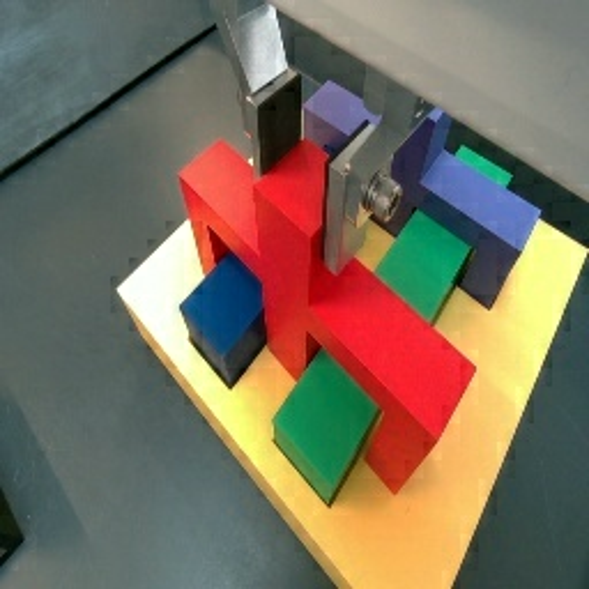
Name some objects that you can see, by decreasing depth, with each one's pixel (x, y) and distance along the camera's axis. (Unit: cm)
- purple block: [334, 113]; 24.7 cm
- green block: [495, 173]; 24.0 cm
- green block: [426, 258]; 21.1 cm
- purple block: [479, 210]; 20.6 cm
- blue block: [426, 141]; 19.9 cm
- blue block: [224, 318]; 19.7 cm
- yellow wooden board: [417, 537]; 17.3 cm
- green block: [323, 426]; 17.0 cm

